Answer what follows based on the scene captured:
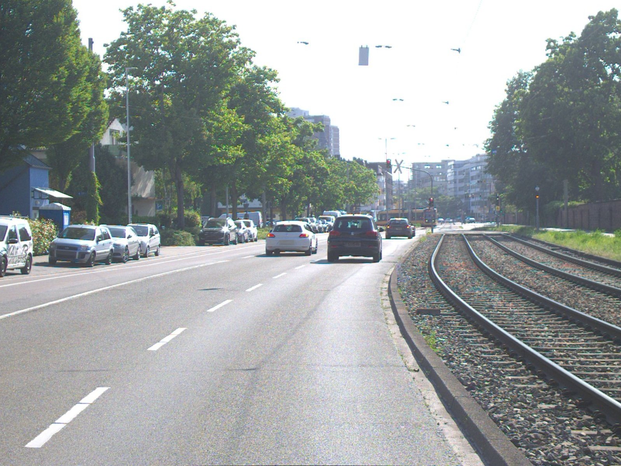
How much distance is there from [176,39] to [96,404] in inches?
2784

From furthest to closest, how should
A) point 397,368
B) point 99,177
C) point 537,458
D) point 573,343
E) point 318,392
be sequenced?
point 99,177
point 573,343
point 397,368
point 318,392
point 537,458

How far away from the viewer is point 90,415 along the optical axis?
1000cm

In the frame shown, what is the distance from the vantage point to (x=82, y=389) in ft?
37.5

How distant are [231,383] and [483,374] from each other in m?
2.42

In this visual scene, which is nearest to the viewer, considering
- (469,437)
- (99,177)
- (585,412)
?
(469,437)

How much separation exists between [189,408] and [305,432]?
1.48 metres

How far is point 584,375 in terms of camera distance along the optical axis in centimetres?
1303

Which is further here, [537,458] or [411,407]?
[411,407]

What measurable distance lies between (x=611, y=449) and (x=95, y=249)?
4251 cm

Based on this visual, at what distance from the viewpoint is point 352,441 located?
894cm

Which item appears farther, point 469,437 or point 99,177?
point 99,177

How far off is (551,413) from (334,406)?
1.69 metres

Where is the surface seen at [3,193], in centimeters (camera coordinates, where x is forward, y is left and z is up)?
(5659, 1309, 167)

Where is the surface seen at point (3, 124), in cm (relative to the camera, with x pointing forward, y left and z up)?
(5465, 1265, 446)

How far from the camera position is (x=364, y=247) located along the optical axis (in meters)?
44.9

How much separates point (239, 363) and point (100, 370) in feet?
4.70

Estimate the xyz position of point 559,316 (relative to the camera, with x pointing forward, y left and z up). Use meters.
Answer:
(20.79, -3.88, -1.29)

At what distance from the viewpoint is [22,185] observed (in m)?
60.9

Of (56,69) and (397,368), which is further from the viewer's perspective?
(56,69)

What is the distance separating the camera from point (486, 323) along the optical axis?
1844cm

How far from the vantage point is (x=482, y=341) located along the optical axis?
633 inches

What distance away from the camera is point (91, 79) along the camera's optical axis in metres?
56.6
